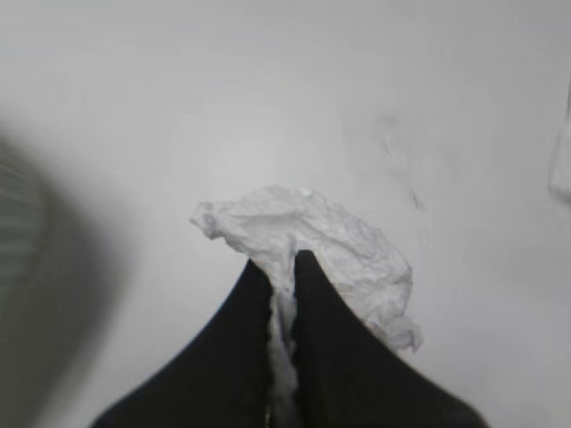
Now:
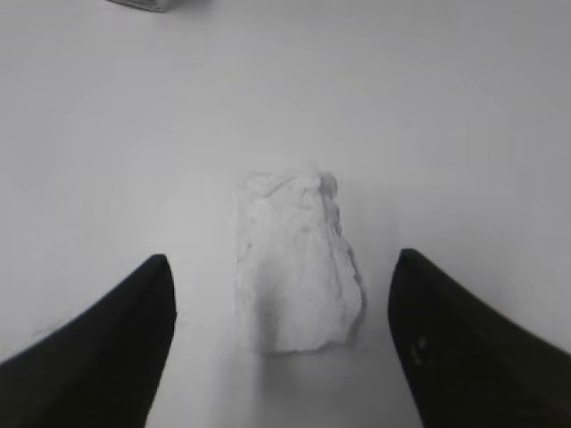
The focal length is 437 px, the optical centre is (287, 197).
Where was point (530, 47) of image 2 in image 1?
out of view
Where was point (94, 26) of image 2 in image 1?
out of view
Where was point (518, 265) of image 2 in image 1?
out of view
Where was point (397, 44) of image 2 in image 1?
out of view
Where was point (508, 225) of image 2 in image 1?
out of view
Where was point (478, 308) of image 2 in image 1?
on the gripper
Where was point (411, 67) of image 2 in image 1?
out of view
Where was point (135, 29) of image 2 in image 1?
out of view
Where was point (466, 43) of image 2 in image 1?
out of view
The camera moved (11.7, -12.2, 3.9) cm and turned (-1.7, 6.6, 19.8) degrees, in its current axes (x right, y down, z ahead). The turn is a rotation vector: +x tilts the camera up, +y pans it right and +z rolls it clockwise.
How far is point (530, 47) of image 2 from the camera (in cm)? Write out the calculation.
Same point in image 1: out of view, so can't triangulate
Depth ~ 22.9 cm
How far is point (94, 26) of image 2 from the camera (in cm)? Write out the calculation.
Same point in image 1: out of view, so can't triangulate
Depth ~ 23.8 cm
